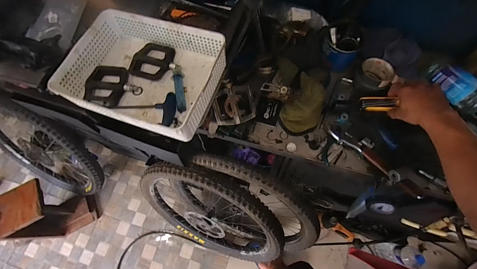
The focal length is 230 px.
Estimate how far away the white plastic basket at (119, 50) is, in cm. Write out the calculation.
Edge pixels: (72, 47), (214, 95)
True size ≈ 34.9 cm
Apparent size = √((214 - 72)² + (95 - 47)²) = 150 px
Depth = focal length · true size / apparent size = 230 · 34.9 / 150 = 53.5 cm
